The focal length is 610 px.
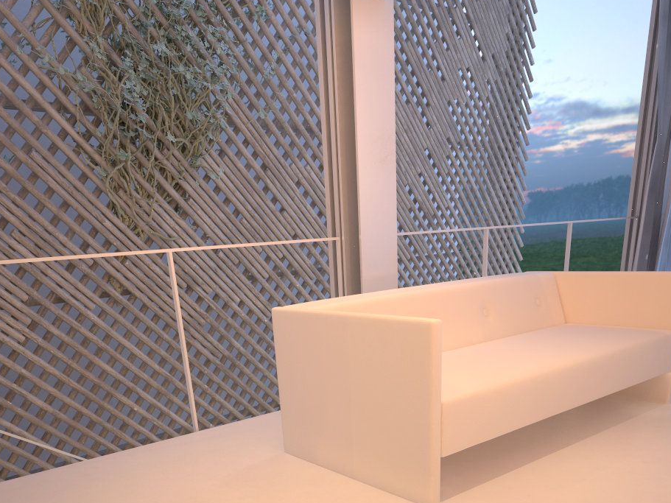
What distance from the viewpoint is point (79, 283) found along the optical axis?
2913 mm

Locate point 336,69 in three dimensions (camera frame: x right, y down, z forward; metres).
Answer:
(0.00, -0.47, 2.00)

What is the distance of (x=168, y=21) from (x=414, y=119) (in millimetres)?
1879

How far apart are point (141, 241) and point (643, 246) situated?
7.76 feet

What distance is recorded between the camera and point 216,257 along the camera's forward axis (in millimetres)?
3465

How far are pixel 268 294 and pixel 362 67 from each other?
3484 mm

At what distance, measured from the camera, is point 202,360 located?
487 centimetres

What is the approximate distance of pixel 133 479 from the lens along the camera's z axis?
1.31 metres

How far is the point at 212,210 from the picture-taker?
11.4ft

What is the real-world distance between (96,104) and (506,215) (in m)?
3.70

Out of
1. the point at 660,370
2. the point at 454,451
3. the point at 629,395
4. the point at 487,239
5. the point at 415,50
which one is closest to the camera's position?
the point at 454,451

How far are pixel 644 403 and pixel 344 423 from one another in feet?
3.15

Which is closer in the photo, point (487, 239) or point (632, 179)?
point (487, 239)

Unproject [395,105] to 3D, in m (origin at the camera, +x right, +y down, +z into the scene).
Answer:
(0.38, -0.86, 4.53)

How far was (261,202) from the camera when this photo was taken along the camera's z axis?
3698 mm

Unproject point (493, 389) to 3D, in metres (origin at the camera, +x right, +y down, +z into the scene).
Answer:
(0.31, 0.25, 1.17)

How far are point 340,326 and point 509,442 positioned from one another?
541 mm

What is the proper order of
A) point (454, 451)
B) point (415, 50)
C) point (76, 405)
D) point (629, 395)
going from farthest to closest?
1. point (415, 50)
2. point (76, 405)
3. point (629, 395)
4. point (454, 451)

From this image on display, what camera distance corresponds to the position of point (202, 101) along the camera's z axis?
3.43m

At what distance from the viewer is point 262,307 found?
12.0ft

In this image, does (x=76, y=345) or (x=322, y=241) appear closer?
(x=76, y=345)

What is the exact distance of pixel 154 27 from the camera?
3.40 meters
